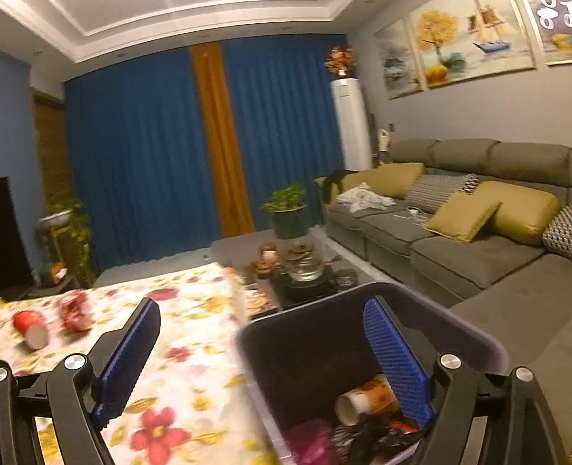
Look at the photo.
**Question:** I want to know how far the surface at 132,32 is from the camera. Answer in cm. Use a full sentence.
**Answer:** The depth of the surface at 132,32 is 221.8 cm.

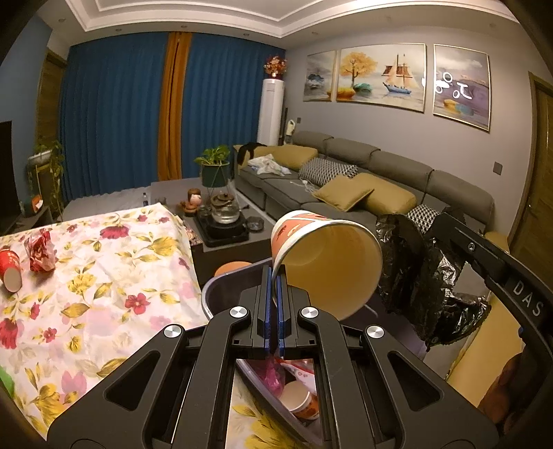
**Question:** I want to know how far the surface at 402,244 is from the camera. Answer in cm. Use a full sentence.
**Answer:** The depth of the surface at 402,244 is 10.3 cm.

